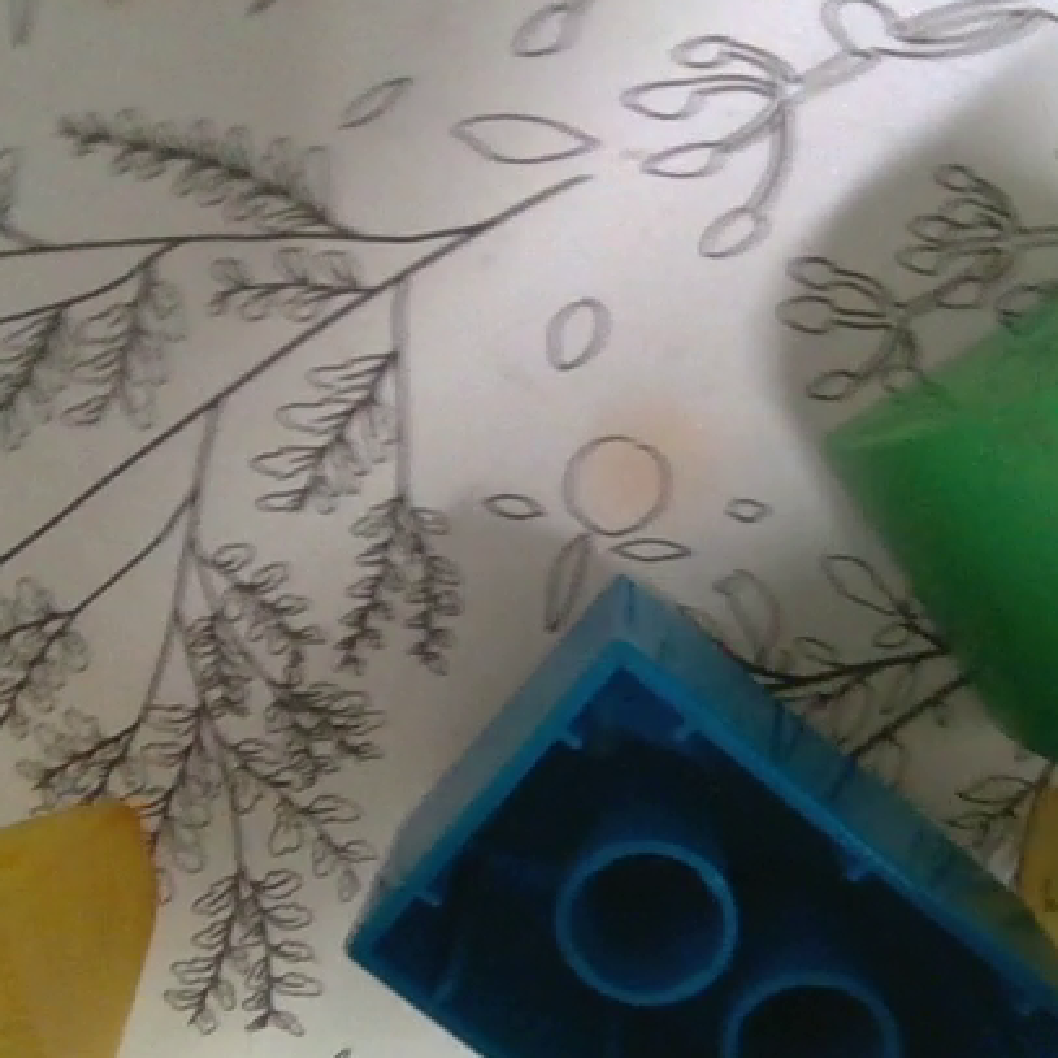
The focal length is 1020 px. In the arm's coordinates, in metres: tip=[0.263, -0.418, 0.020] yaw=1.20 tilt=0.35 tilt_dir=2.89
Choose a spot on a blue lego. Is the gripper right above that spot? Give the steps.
Blue lego: at (664, 942)
Spot straight below the gripper: (584, 847)
Offset right in the image: about 0.007 m
Offset up in the image: about 0.005 m (as if seen from straight overhead; perspective puts the point's pixel below the landing spot)
Image right, in the arm's axes = (cos(yaw), sin(yaw)) = (cos(1.20), sin(1.20)) = (0.362, 0.932)
Image up, in the arm's axes = (-sin(yaw), cos(yaw)) = (-0.932, 0.362)
Move = offset right * image right + offset up * image up = 0.007 * (0.362, 0.932) + 0.005 * (-0.932, 0.362) = (-0.002, 0.008) m
Goal = tip + move = (0.263, -0.418) + (-0.002, 0.008) = (0.261, -0.410) m
Length of the move = sqrt((-0.002)^2 + 0.008^2) = 0.008 m
Lined up (within 0.02 m)? 0.008 < 0.02, so yes
